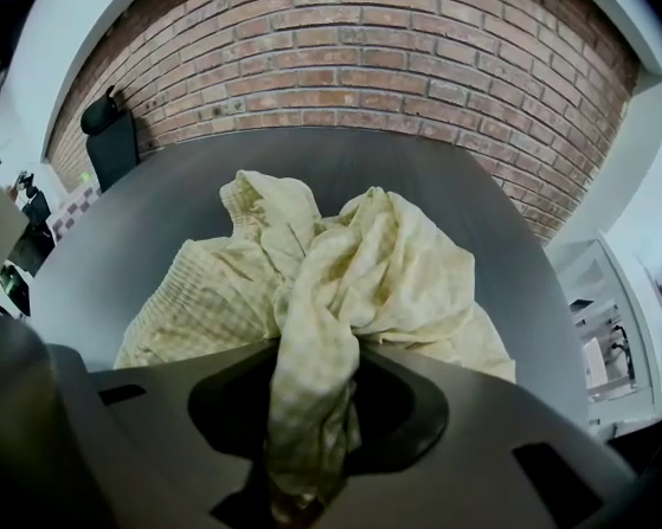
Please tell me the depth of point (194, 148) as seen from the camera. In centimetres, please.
Point (194, 148) sits about 41.8 centimetres away.
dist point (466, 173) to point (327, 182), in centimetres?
About 30.2 centimetres.
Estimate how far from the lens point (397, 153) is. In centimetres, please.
About 33.8 centimetres from the camera.
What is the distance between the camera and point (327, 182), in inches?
It's roughly 10.2 inches from the lens.
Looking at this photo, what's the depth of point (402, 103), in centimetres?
It's about 35.6 centimetres away.
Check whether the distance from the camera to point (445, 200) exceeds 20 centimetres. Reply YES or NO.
YES
